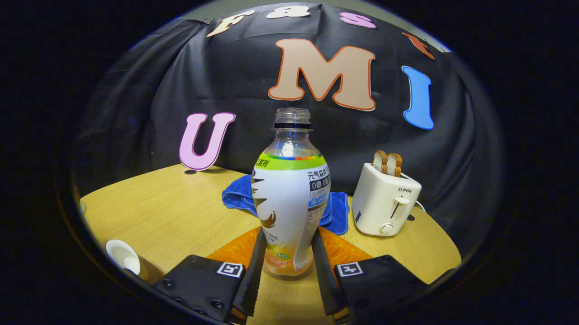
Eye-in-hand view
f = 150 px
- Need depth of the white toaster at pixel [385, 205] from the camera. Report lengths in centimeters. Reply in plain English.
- I'd estimate 24.3cm.
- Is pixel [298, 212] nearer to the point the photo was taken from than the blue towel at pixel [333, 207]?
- Yes.
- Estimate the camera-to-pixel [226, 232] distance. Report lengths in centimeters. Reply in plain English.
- Somewhere near 25.2cm.
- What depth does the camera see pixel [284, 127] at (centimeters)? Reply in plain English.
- 9.2cm.
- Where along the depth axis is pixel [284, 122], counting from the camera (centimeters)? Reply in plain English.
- It's 9.2cm away.
